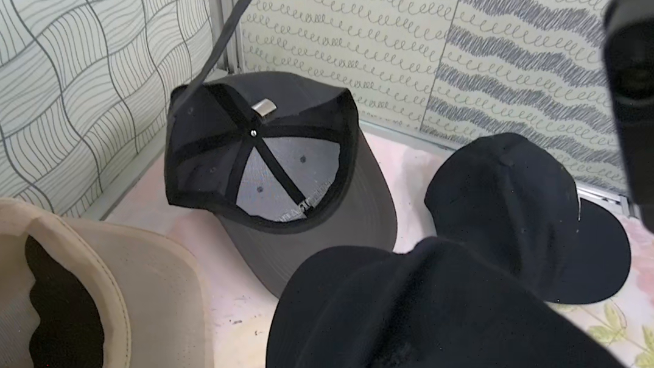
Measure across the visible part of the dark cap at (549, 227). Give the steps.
Actual size ≈ 24.7 cm
Endpoints: (443, 163), (627, 275)
Size in the image = √((627 - 443)² + (275 - 163)²) = 215 px
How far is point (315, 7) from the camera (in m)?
0.598
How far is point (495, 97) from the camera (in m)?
0.602
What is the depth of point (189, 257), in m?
0.384
